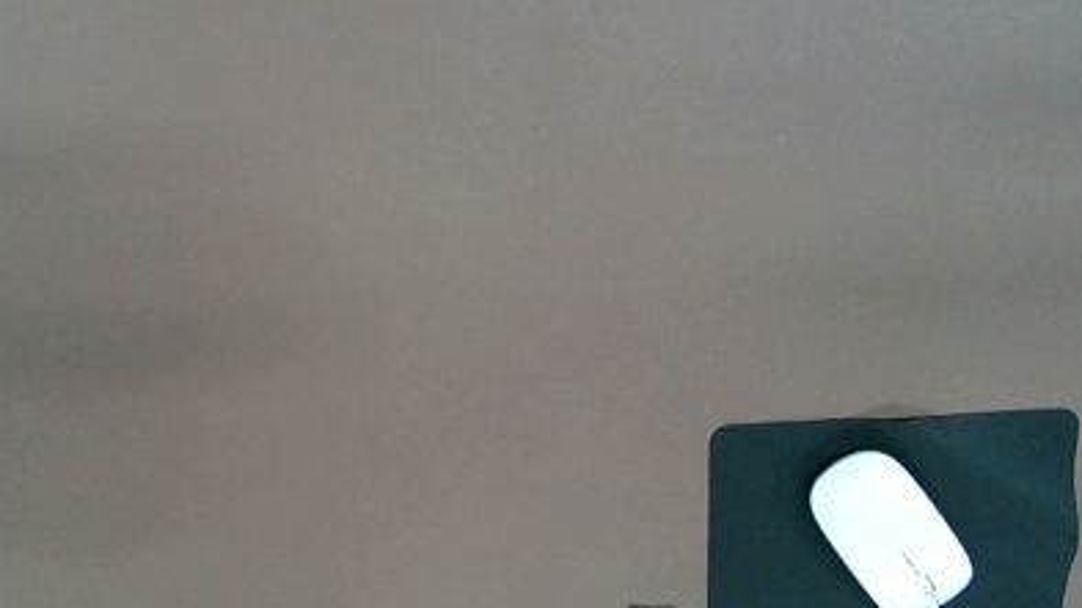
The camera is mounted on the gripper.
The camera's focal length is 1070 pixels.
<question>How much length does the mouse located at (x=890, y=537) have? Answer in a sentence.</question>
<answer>The longest side of the mouse located at (x=890, y=537) is approximately 9.4 cm.</answer>
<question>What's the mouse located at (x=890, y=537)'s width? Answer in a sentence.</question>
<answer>A grasp on the mouse located at (x=890, y=537) requires a jaw opening of about 5.9 cm.</answer>
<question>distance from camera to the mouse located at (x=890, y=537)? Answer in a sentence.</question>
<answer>The photo places the mouse located at (x=890, y=537) at a depth of 58.5 cm.</answer>
